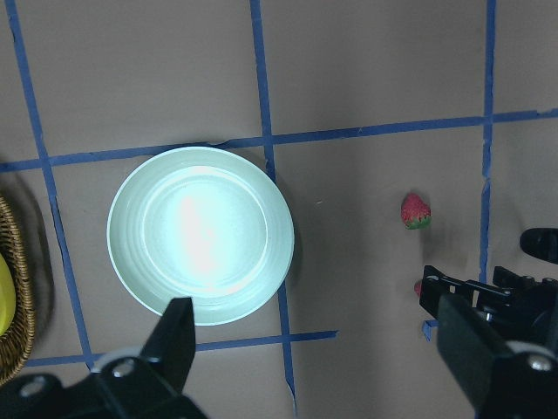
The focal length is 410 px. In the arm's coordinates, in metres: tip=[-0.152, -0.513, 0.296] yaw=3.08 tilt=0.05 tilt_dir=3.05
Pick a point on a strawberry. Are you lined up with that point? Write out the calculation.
Strawberry: pixel (415, 211)
Where the gripper would land: (288, 187)
Error right in the image: about 0.136 m
Error up in the image: about -0.026 m
Image right, in the arm's axes = (cos(yaw), sin(yaw)) = (cos(3.08), sin(3.08)) = (-0.998, 0.062)
Image up, in the arm's axes = (-sin(yaw), cos(yaw)) = (-0.062, -0.998)
Move = error right * image right + error up * image up = 0.136 * (-0.998, 0.062) + (-0.026) * (-0.062, -0.998) = (-0.134, 0.034) m
Goal = tip + move = (-0.152, -0.513) + (-0.134, 0.034) = (-0.286, -0.479) m
Distance to move = sqrt((-0.134)^2 + 0.034^2) = 0.138 m
Lined up (within 0.02 m)? 0.138 >= 0.02, so no
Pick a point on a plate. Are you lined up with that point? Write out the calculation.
Plate: pixel (200, 223)
Where the gripper would land: (288, 187)
Error right in the image: about -0.098 m
Error up in the image: about -0.037 m
Image right, in the arm's axes = (cos(yaw), sin(yaw)) = (cos(3.08), sin(3.08)) = (-0.998, 0.062)
Image up, in the arm's axes = (-sin(yaw), cos(yaw)) = (-0.062, -0.998)
Move = error right * image right + error up * image up = -0.098 * (-0.998, 0.062) + (-0.037) * (-0.062, -0.998) = (0.100, 0.031) m
Goal = tip + move = (-0.152, -0.513) + (0.100, 0.031) = (-0.052, -0.482) m
Distance to move = sqrt(0.100^2 + 0.031^2) = 0.105 m
Lined up (within 0.02 m)? 0.105 >= 0.02, so no
